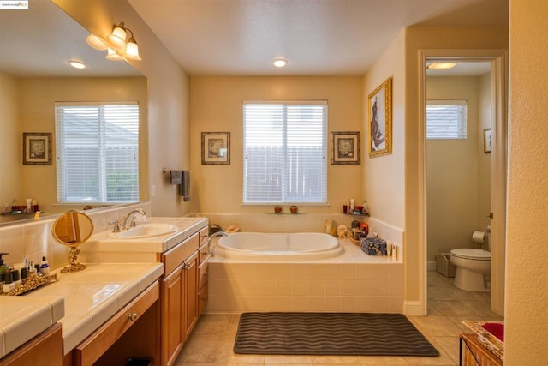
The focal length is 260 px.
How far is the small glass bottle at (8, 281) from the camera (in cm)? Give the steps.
Edge pixels: (7, 271), (8, 294)
Actual size ~ 8.7 cm
Apparent size = sqrt((8 - 7)**2 + (294 - 271)**2) = 23 px
Depth = focal length * actual size / apparent size = 260 * 8.7 / 23 = 98.3 cm
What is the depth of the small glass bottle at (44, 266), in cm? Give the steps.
Edge pixels: (43, 256), (44, 274)
Actual size ~ 8.4 cm
Apparent size = sqrt((44 - 43)**2 + (274 - 256)**2) = 18 px
Depth = focal length * actual size / apparent size = 260 * 8.4 / 18 = 121.3 cm
